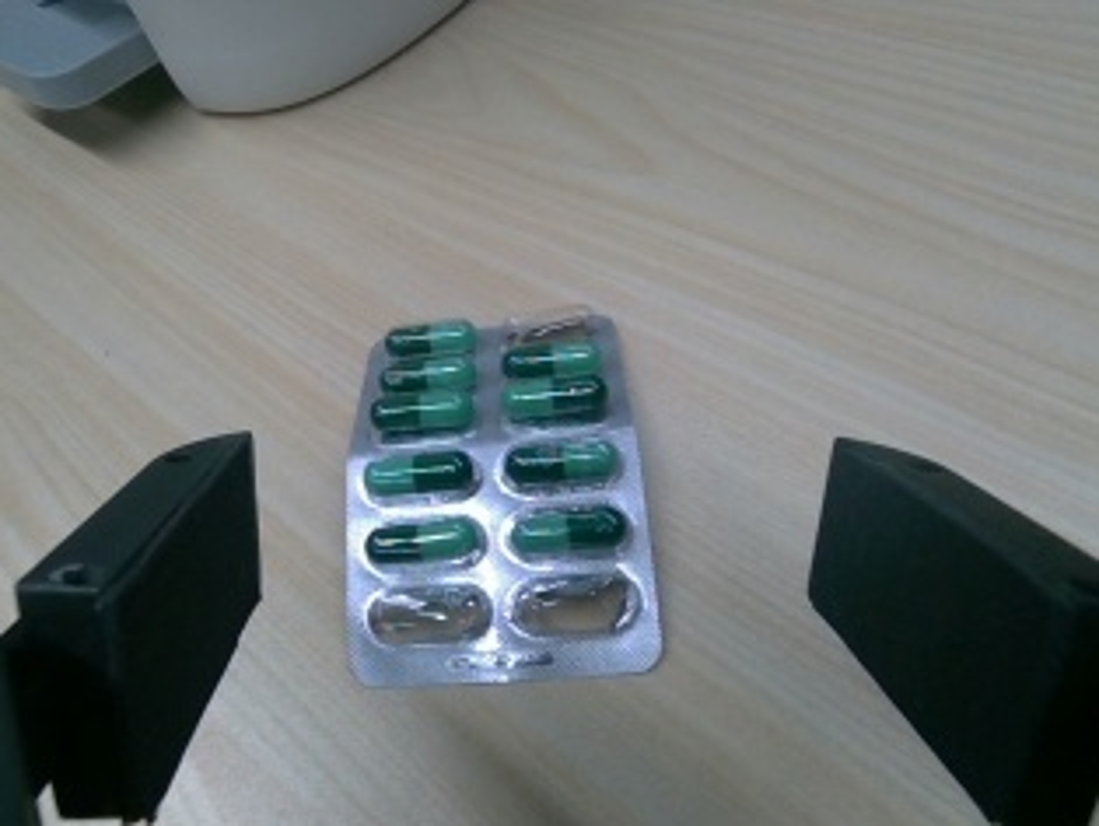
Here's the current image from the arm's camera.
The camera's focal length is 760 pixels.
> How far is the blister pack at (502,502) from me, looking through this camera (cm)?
14.4 cm.
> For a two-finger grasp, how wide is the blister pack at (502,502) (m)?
0.057 m.
